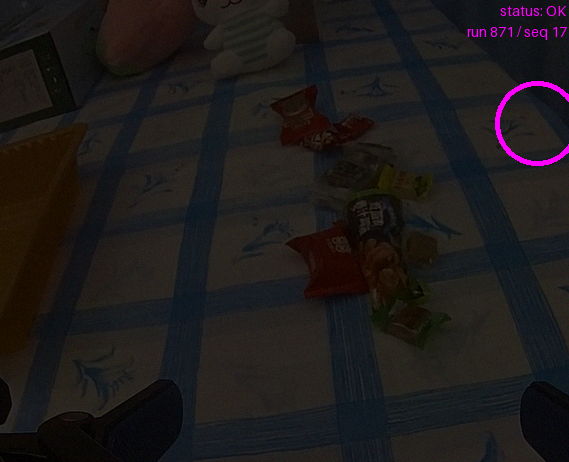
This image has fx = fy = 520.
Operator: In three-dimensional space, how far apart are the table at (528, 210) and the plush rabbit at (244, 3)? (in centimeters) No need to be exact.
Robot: 43 centimetres.
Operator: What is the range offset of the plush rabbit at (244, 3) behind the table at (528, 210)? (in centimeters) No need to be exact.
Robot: 23 centimetres.
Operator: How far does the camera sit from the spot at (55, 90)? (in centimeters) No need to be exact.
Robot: 70 centimetres.
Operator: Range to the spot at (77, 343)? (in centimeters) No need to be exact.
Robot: 38 centimetres.
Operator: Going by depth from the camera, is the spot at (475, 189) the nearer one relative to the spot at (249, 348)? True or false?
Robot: False.
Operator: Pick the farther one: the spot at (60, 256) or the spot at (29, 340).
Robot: The spot at (60, 256).
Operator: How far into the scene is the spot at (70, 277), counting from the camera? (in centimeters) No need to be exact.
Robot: 44 centimetres.
